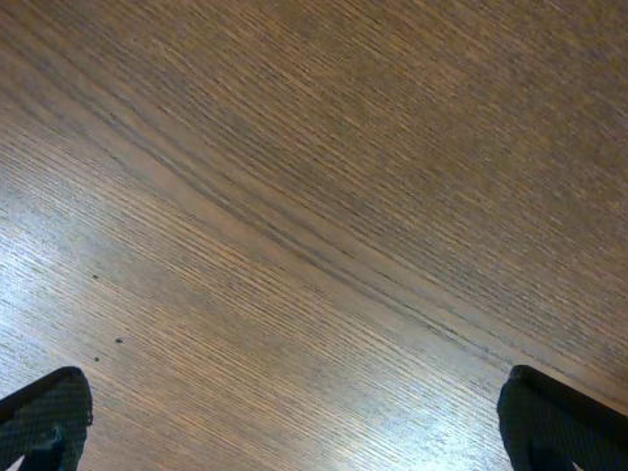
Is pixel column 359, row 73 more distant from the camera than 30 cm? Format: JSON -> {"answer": false}
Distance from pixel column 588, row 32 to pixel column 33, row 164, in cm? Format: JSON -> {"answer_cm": 22}
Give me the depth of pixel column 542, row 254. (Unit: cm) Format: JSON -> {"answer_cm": 17}
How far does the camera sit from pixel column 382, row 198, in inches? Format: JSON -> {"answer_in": 7}
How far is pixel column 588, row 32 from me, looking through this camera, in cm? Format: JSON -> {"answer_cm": 15}
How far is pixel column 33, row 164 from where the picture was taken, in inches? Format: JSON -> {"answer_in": 7}
